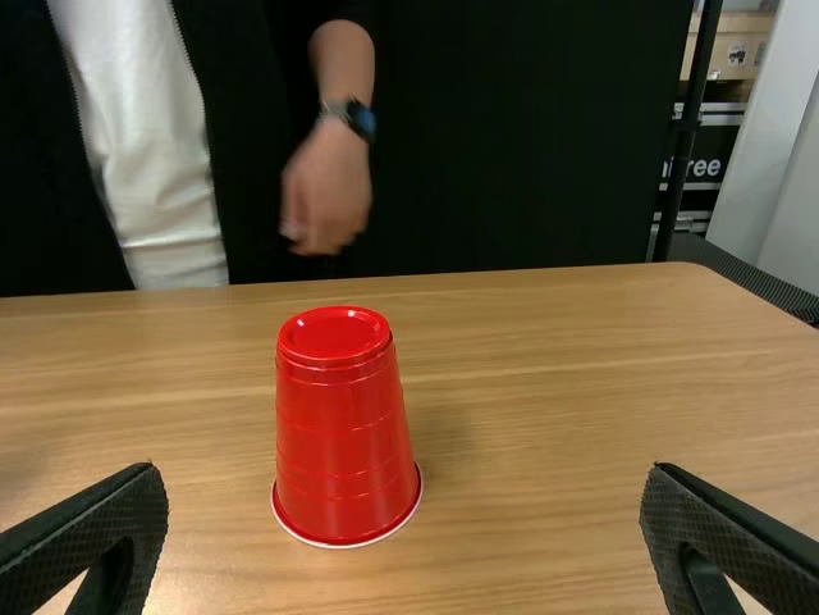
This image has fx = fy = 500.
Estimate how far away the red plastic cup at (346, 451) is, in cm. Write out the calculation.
Real size ~ 13.7 cm
Edges: (346, 306), (346, 547)
Apparent size = 547 - 306 = 241 px
Distance from the camera = focal length * real size / apparent size = 500 * 13.7 / 241 = 28.4 cm
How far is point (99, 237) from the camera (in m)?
0.61
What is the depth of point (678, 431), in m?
0.36
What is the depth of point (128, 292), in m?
0.61
